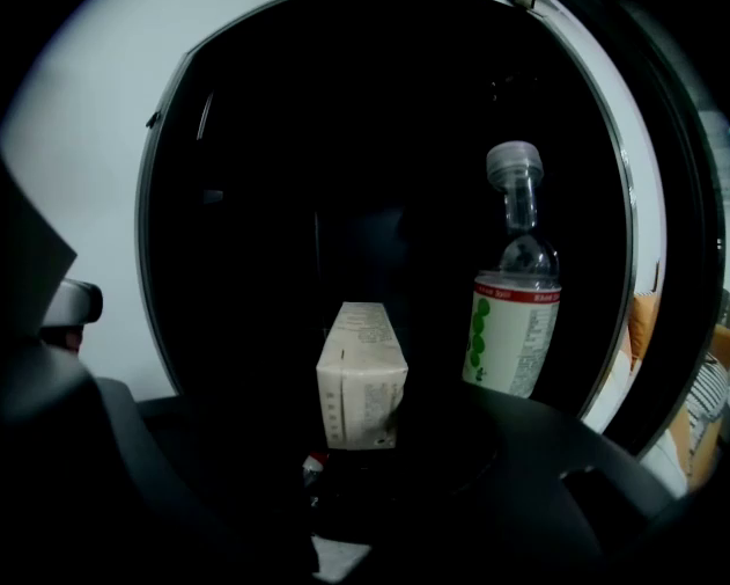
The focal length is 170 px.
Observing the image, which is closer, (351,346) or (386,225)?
(351,346)

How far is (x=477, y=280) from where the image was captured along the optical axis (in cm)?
11.6

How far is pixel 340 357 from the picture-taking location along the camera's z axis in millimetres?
83

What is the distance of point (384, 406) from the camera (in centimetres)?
7.7

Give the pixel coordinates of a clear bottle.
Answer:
(515, 308)

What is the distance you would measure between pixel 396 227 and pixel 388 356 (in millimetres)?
308

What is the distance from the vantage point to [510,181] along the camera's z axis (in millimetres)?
84

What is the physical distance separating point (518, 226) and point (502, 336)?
0.075 m

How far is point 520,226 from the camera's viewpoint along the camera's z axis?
90 mm

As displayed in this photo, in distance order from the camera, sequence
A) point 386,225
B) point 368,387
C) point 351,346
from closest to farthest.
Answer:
point 368,387 → point 351,346 → point 386,225

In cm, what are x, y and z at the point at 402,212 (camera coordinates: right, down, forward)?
(7.6, -16.3, 33.3)

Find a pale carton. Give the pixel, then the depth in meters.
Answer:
(361, 373), 0.073 meters

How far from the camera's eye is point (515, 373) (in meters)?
0.093

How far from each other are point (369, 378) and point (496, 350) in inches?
3.58

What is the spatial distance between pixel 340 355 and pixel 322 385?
0.057ft

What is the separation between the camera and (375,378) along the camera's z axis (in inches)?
2.88

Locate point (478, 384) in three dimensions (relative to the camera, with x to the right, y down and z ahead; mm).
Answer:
(87, 71, 113)

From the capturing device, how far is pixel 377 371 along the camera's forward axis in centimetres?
7.4
